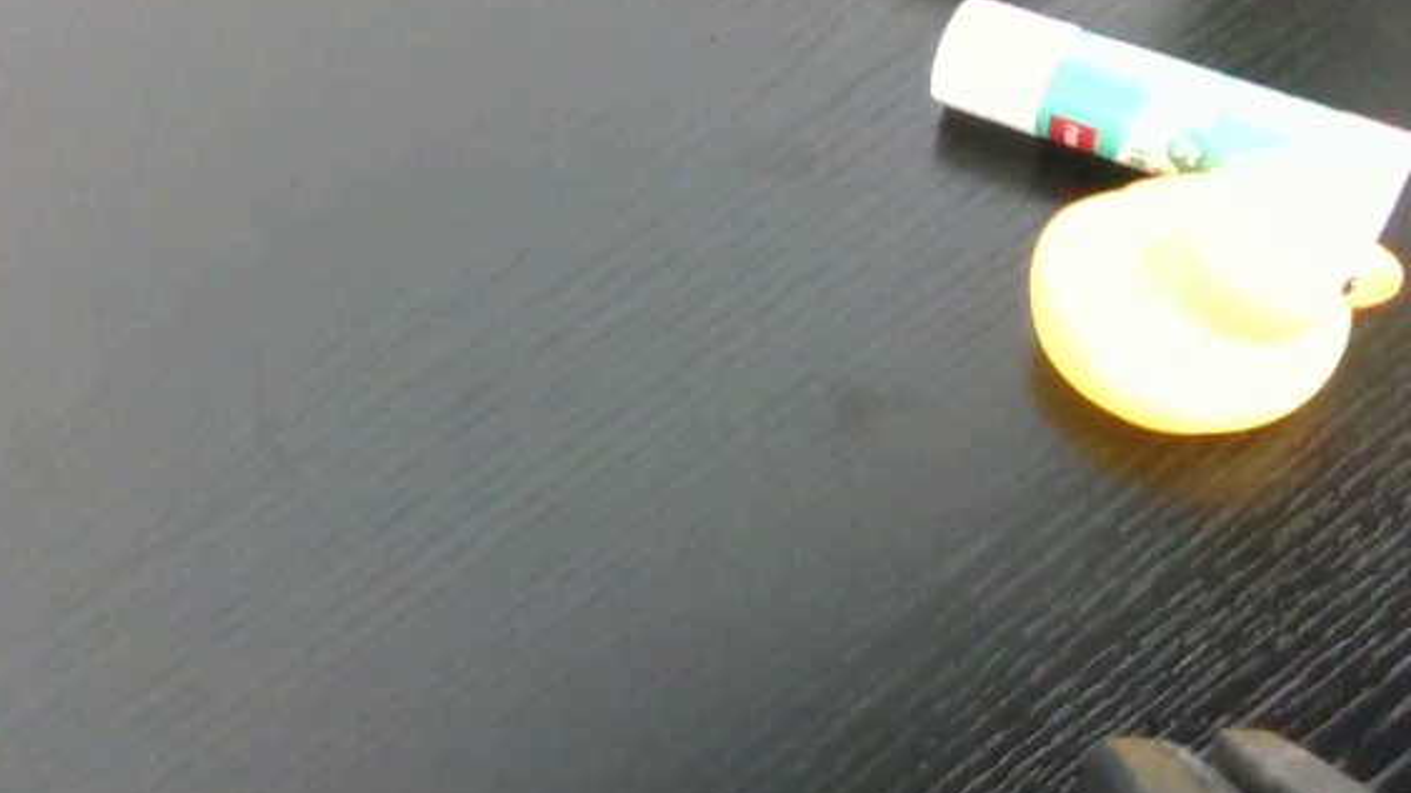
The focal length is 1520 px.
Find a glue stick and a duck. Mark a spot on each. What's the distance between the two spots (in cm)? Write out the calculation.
Glue stick: pixel (1024, 71), depth: about 26.6 cm
Duck: pixel (1197, 303), depth: about 22.7 cm
Gap across the image: about 4.7 cm
Depth gap = 26.6 - 22.7 = 3.9 cm
Straight-line distance = sqrt(gap across the image^2 + depth gap^2) = sqrt(4.7^2 + 3.9^2) = 6.1 cm
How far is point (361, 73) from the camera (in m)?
0.33
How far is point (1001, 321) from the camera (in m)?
0.27
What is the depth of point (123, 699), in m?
0.26
